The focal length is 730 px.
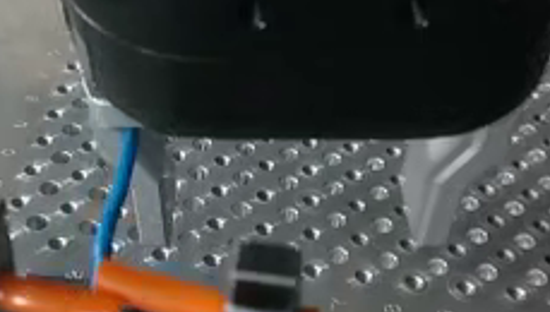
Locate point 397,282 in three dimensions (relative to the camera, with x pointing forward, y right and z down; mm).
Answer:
(289, 48, 50)

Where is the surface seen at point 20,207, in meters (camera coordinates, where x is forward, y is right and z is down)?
(0.290, -0.103, 0.021)

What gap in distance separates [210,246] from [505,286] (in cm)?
11.8

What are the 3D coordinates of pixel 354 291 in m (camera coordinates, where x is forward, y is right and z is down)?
(0.281, 0.030, 0.052)

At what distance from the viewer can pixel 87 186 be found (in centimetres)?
30.5

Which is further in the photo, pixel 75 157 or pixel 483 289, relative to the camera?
pixel 75 157

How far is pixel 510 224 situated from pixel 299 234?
95mm

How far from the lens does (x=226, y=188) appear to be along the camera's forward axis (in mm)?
317

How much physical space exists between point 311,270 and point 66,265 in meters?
0.095

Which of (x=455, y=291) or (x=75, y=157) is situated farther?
(x=75, y=157)

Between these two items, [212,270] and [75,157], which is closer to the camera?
[212,270]

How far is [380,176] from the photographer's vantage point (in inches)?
13.21

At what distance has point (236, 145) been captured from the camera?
339mm

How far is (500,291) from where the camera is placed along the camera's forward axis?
11.53 inches

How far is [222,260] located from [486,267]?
0.356ft

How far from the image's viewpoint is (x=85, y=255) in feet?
0.905

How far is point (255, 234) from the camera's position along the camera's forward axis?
11.72 inches

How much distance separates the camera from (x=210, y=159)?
329 millimetres

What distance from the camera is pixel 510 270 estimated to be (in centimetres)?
30.2

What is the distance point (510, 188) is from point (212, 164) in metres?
0.137
